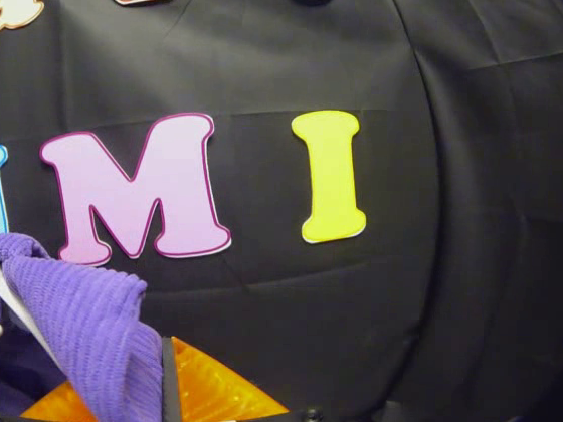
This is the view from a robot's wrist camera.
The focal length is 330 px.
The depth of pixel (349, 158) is 25.8 in.
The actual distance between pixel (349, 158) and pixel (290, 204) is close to 6.7 in.
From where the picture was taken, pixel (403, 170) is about 27.7 in away.
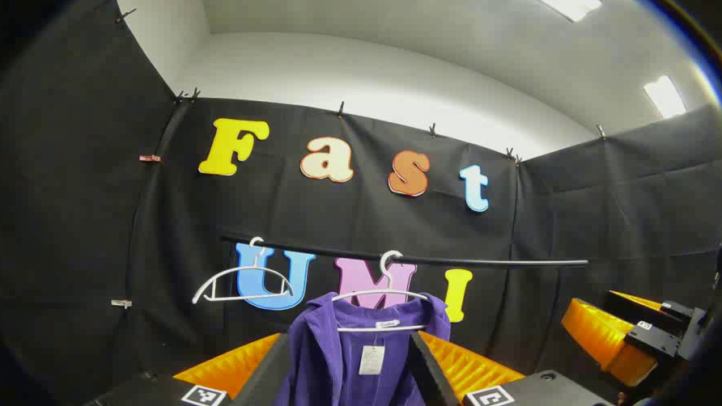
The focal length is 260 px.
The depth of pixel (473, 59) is 77.2 in.
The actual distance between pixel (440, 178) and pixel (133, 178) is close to 56.6 in.
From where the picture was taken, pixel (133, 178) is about 31.5 in away.
